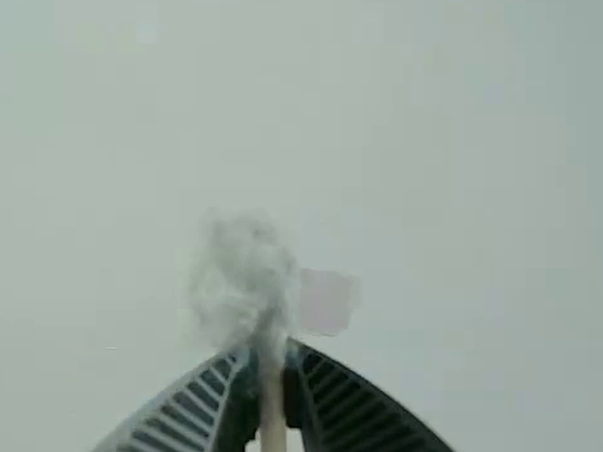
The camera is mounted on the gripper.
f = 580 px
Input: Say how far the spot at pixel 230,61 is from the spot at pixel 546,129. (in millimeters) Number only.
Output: 266
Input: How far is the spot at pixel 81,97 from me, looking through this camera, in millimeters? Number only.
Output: 426
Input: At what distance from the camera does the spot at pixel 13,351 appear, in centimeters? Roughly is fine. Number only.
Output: 44
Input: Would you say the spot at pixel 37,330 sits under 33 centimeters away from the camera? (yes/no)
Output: No.
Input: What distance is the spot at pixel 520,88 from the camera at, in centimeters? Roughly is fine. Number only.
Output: 48
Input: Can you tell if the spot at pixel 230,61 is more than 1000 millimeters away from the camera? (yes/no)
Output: No.
